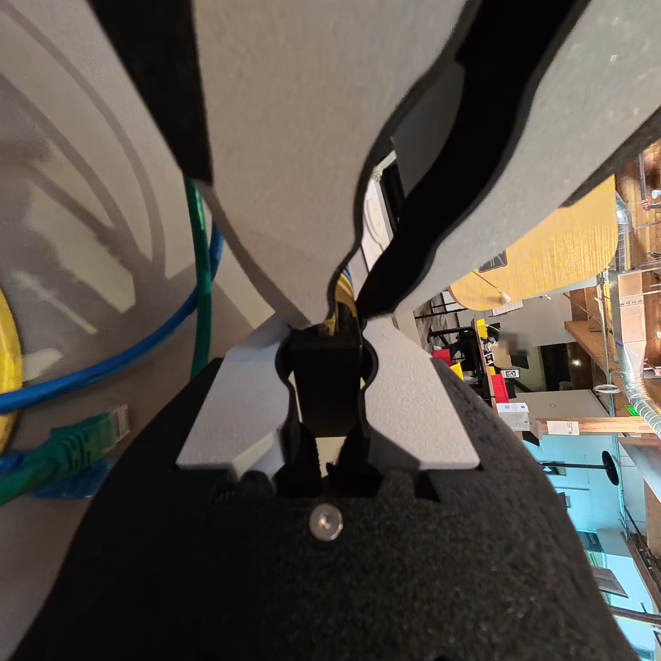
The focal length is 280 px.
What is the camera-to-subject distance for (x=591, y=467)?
3895 mm

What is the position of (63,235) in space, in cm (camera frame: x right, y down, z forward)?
(-10.6, -3.8, 11.0)

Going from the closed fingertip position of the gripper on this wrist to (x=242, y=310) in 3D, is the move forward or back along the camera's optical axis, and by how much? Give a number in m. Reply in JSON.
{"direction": "forward", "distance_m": 0.034}

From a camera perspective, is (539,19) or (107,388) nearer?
(539,19)

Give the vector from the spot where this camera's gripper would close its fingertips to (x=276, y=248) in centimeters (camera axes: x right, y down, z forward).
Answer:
(-0.9, 0.0, -10.2)

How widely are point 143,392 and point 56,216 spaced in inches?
3.07

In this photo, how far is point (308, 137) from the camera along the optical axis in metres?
0.036

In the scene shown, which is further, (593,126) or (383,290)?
(383,290)

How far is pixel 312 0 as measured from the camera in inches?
1.03

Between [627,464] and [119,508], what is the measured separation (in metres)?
7.447

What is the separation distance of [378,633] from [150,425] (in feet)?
0.214

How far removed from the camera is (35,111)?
0.356 feet

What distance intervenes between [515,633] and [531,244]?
43.4 centimetres

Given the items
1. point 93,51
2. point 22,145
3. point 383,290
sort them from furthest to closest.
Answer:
point 93,51, point 22,145, point 383,290

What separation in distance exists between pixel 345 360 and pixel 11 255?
0.398 ft

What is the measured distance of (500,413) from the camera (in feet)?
7.871

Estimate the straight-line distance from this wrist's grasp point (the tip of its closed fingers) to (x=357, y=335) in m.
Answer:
0.061

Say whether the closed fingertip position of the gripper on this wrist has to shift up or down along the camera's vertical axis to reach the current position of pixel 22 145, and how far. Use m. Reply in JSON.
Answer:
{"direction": "up", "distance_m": 0.054}

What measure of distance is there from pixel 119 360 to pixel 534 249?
453 millimetres

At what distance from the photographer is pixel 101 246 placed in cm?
12.1

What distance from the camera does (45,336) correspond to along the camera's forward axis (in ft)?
0.328

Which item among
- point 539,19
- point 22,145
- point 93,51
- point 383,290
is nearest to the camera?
point 539,19

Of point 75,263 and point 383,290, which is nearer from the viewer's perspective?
point 383,290

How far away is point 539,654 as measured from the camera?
0.037 meters

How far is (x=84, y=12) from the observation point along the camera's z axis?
0.428 ft

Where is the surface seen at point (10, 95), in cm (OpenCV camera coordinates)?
(-11.9, -8.7, 10.3)

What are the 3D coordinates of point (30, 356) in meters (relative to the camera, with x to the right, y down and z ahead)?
(-0.104, 0.009, 0.096)
